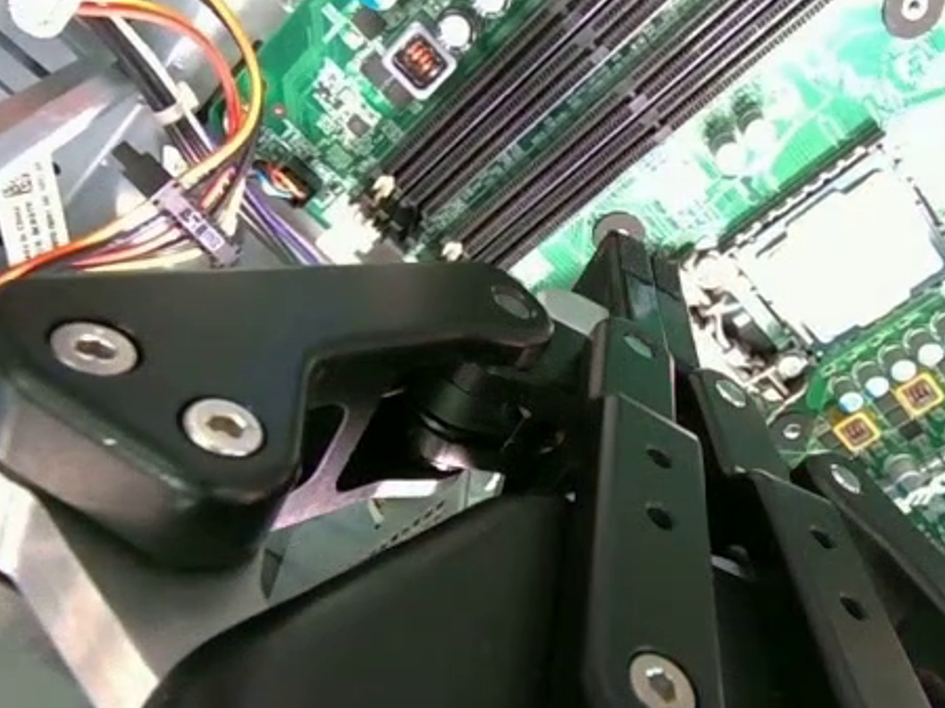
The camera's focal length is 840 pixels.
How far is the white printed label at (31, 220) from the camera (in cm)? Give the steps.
Real span ≈ 1.6 cm
Edge pixels: (19, 169), (40, 252)
Span in pixels = √((40 − 19)² + (252 − 169)²) = 86 px
Depth = focal length × real span / span in pixels = 840 × 1.6 / 86 = 15.6 cm
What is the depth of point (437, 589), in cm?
7.5
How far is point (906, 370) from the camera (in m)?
0.208
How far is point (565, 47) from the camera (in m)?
0.163
